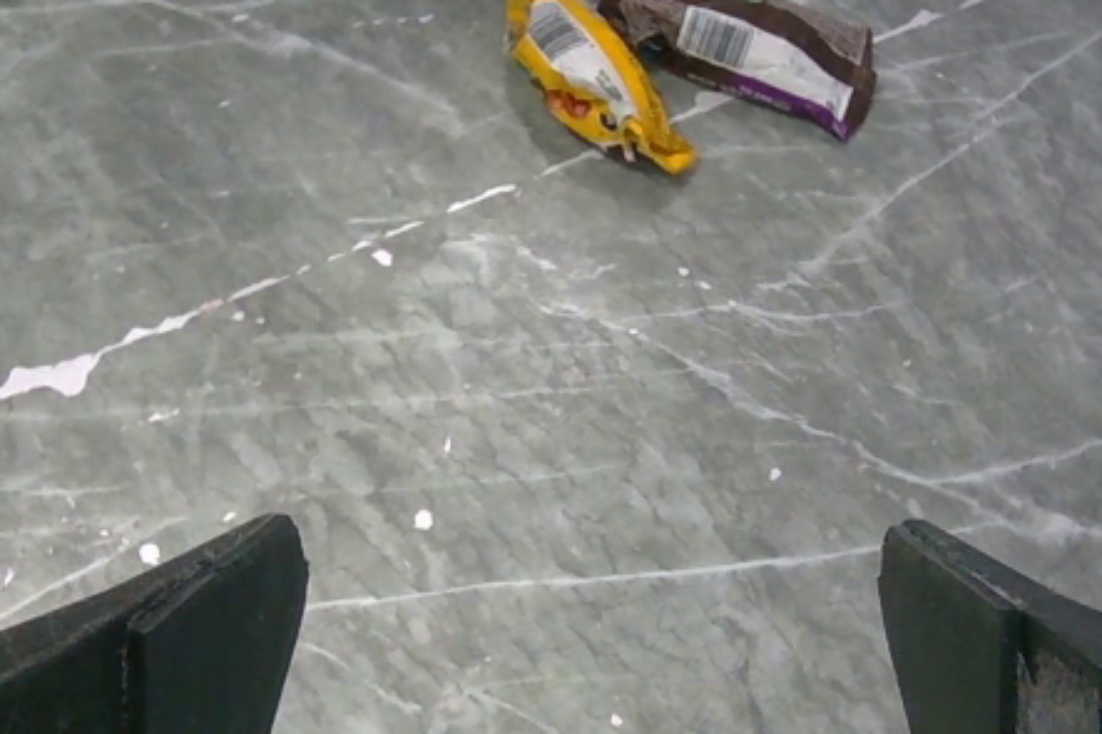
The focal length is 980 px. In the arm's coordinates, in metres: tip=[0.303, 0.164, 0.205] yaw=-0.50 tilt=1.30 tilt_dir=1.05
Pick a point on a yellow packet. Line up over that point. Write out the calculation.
Yellow packet: pixel (595, 83)
Where the gripper would land: (574, 705)
Error right in the picture ≈ 0.001 m
Error up in the picture ≈ 0.234 m
Picture right, in the arm's axes = (cos(yaw), sin(yaw)) = (cos(-0.50), sin(-0.50)) = (0.878, -0.479)
Picture up, in the arm's axes = (-sin(yaw), cos(yaw)) = (0.479, 0.878)
Move = error right × picture right + error up × picture up = 0.001 × (0.878, -0.479) + 0.234 × (0.479, 0.878) = (0.113, 0.205) m
Goal = tip + move = (0.303, 0.164) + (0.113, 0.205) = (0.416, 0.369) m
Length of the move = √(0.113² + 0.205²) = 0.234 m
Lined up before moving (within 0.02 m)? 0.234 ≥ 0.02, so no
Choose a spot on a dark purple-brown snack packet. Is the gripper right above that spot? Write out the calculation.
Dark purple-brown snack packet: pixel (789, 58)
Where the gripper would land: (574, 705)
Error right in the picture ≈ 0.085 m
Error up in the picture ≈ 0.270 m
Picture right, in the arm's axes = (cos(yaw), sin(yaw)) = (cos(-0.50), sin(-0.50)) = (0.878, -0.479)
Picture up, in the arm's axes = (-sin(yaw), cos(yaw)) = (0.479, 0.878)
Move = error right × picture right + error up × picture up = 0.085 × (0.878, -0.479) + 0.270 × (0.479, 0.878) = (0.204, 0.196) m
Goal = tip + move = (0.303, 0.164) + (0.204, 0.196) = (0.507, 0.360) m
Length of the move = √(0.204² + 0.196²) = 0.283 m
Lined up (within 0.02 m)? 0.283 ≥ 0.02, so no
